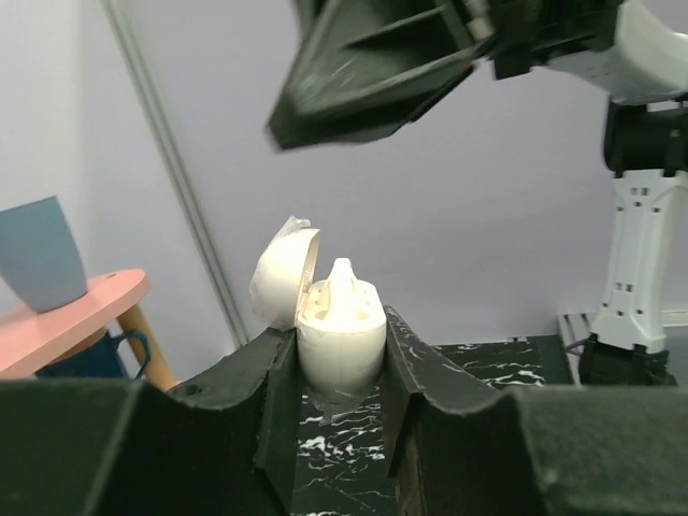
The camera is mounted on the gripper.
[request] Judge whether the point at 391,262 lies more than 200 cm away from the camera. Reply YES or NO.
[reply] NO
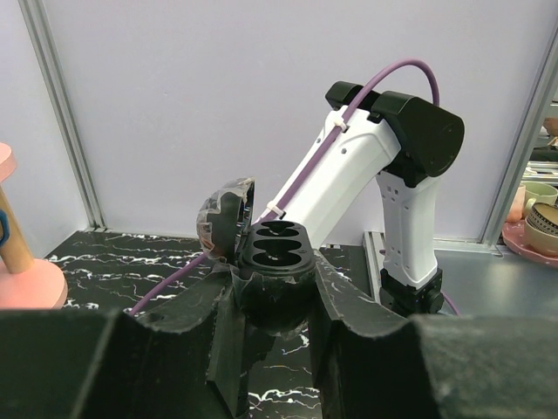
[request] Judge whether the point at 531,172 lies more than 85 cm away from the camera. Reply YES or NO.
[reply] YES
